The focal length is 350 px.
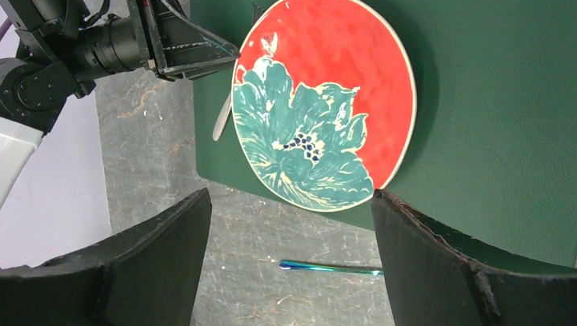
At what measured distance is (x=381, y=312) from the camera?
14.52 inches

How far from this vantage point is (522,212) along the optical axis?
267 millimetres

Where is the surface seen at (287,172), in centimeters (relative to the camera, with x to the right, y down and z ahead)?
(-0.1, 1.0, 39.0)

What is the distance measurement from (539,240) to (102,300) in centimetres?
30.6

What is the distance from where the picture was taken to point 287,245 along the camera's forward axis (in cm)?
43.6

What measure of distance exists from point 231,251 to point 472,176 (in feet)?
1.141

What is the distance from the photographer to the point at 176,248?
10.6cm

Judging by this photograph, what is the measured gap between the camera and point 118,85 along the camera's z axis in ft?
2.062

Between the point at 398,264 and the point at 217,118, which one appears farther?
the point at 217,118

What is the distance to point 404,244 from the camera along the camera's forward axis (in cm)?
10.5

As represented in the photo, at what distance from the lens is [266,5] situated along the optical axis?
38.5 cm

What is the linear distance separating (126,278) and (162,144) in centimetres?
52.8

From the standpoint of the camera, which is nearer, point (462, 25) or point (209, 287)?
point (462, 25)

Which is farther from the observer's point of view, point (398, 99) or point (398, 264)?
point (398, 99)

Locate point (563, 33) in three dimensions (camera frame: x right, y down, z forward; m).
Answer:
(0.190, -0.090, 0.231)

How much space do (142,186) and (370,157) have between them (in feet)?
1.558

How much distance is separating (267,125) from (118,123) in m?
0.391

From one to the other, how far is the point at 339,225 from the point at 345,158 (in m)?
0.082

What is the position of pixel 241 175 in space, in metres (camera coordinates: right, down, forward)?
(-0.063, 0.016, 0.464)

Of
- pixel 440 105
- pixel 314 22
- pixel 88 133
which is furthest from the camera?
pixel 88 133

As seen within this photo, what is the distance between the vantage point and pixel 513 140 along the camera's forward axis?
262 millimetres

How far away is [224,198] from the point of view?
0.496 meters

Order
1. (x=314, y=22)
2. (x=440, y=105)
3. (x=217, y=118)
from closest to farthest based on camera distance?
(x=440, y=105)
(x=314, y=22)
(x=217, y=118)
